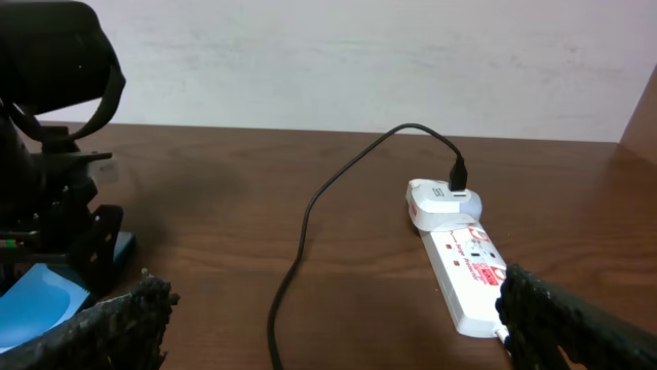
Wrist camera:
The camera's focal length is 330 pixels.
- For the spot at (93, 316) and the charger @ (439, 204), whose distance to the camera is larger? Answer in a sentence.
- As for the spot at (93, 316) and the charger @ (439, 204), the farther away is the charger @ (439, 204).
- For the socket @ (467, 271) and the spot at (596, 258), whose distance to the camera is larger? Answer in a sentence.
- As for the socket @ (467, 271) and the spot at (596, 258), the farther away is the spot at (596, 258).
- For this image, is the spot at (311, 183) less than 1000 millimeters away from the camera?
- Yes.
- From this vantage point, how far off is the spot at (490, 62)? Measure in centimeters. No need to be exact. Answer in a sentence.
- From the lens, the spot at (490, 62) is about 55 centimeters away.
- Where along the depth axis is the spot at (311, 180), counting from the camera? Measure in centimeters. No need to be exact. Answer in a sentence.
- The depth of the spot at (311, 180) is 47 centimeters.
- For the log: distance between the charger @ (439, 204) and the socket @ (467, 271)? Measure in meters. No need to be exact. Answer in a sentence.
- The distance from the charger @ (439, 204) to the socket @ (467, 271) is 0.07 meters.
